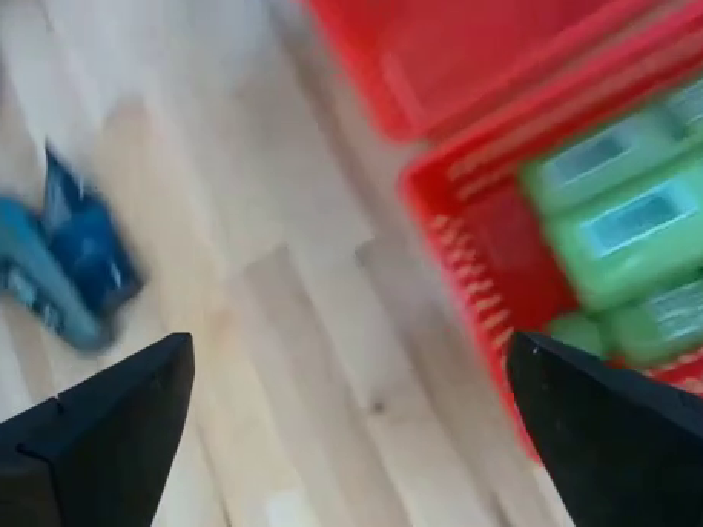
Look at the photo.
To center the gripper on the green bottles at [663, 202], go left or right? right
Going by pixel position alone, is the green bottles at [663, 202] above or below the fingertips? above
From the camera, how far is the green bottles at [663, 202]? 15.5 cm
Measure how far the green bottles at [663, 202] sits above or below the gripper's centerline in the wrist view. 2.3 cm up
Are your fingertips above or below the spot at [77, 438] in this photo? above
